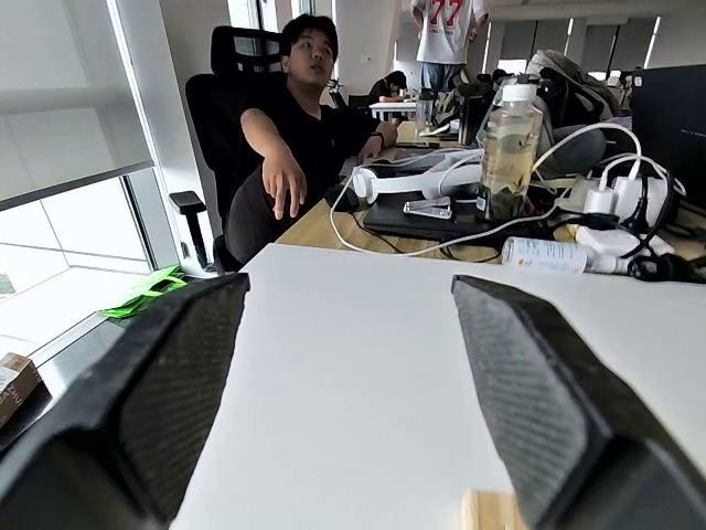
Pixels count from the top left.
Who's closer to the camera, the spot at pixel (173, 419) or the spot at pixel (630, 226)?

The spot at pixel (173, 419).

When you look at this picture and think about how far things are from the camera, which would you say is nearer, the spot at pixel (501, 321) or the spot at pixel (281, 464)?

The spot at pixel (501, 321).

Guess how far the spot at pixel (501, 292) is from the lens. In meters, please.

0.079 m.

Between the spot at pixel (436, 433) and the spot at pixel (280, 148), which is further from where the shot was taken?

The spot at pixel (280, 148).

